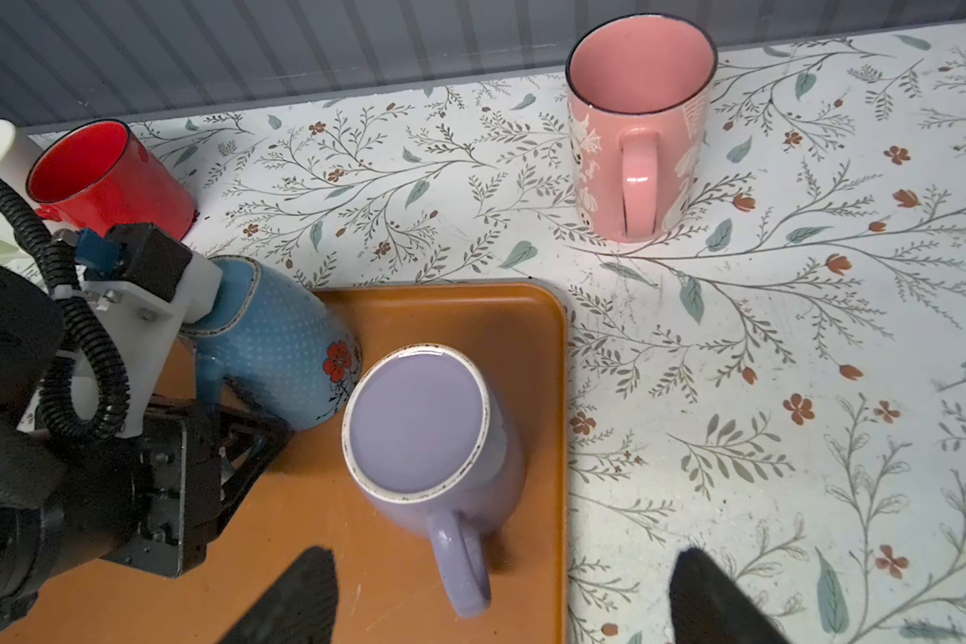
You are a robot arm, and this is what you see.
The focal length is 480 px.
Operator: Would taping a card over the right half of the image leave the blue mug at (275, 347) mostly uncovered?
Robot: Yes.
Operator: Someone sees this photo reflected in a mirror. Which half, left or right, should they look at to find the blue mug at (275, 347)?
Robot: Right.
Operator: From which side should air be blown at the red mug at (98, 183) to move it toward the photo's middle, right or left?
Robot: Left.
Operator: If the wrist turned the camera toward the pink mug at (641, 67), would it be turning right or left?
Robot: Right.
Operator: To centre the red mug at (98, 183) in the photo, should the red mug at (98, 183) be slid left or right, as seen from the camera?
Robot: Right.
